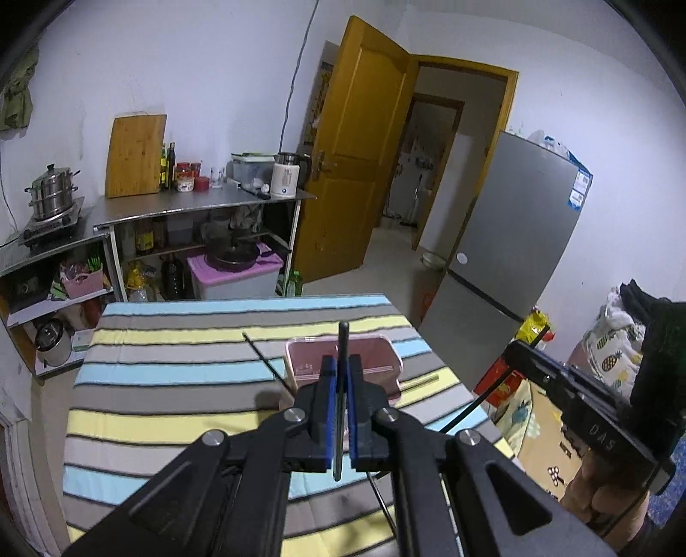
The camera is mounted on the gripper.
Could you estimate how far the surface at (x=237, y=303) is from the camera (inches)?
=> 23.2
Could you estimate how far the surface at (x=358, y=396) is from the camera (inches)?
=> 3.5
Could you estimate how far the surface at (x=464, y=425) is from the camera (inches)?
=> 16.2
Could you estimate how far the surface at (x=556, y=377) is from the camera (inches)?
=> 4.6
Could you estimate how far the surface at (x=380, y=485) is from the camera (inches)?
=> 12.1
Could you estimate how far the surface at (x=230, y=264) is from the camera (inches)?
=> 52.6
